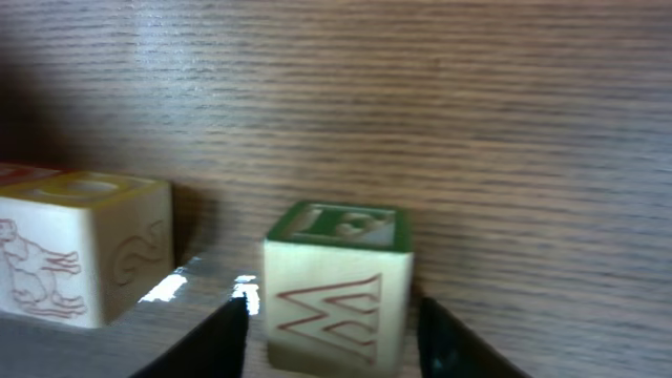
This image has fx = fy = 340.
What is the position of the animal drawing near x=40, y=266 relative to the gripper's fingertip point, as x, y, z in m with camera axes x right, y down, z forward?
-0.067, -0.017, -0.018
